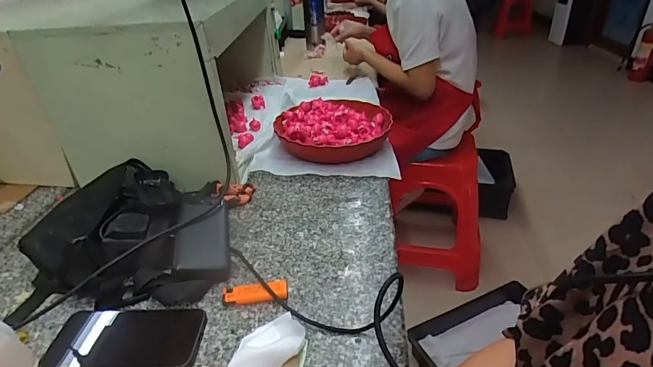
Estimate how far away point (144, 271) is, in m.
0.54
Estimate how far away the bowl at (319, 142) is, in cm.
84.1
